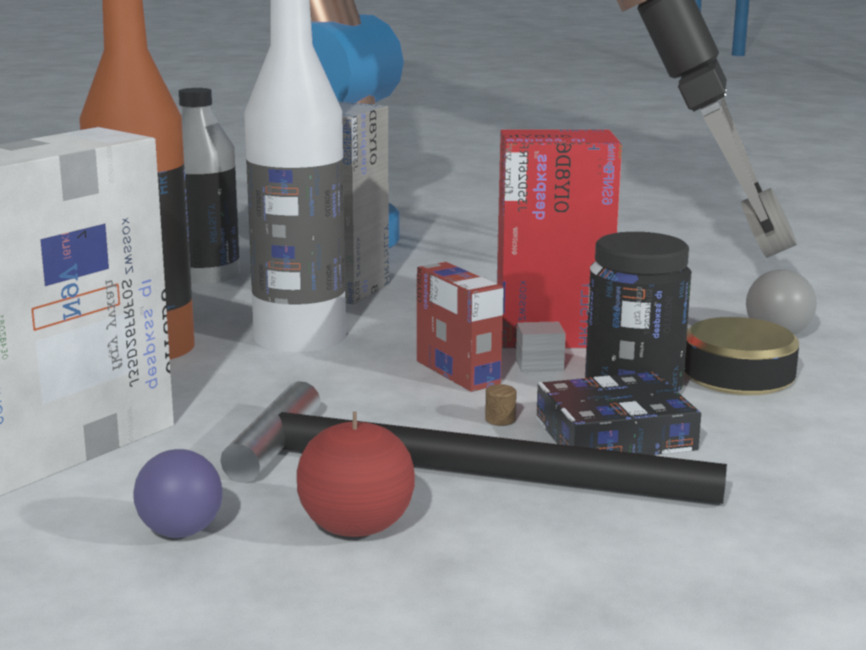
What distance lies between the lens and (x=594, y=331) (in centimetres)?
93.8

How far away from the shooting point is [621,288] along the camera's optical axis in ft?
2.99

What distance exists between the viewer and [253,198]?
1013mm

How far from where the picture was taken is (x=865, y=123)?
2.01 meters

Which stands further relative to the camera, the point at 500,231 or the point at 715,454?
the point at 500,231

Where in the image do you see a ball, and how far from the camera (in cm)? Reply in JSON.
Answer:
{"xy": [782, 300], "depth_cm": 104.5}

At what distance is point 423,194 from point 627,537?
0.85 metres

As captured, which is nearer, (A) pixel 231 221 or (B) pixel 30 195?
(B) pixel 30 195

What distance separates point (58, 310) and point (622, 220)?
0.78 meters

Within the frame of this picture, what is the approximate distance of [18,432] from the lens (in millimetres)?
797

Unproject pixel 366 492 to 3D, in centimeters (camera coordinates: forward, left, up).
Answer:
(71.8, 3.7, -9.2)

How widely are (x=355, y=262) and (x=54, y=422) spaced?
1.264ft

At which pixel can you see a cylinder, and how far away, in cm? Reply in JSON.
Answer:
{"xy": [501, 404], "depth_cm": 89.6}

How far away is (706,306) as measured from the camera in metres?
1.15

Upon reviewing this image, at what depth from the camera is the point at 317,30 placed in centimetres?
123.1

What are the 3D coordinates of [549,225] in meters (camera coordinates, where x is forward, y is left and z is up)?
(1.015, -0.091, 0.078)

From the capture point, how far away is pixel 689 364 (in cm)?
97.8

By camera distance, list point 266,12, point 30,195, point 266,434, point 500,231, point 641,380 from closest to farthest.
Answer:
point 30,195
point 266,434
point 641,380
point 500,231
point 266,12

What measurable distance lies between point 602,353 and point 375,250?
1.011 ft
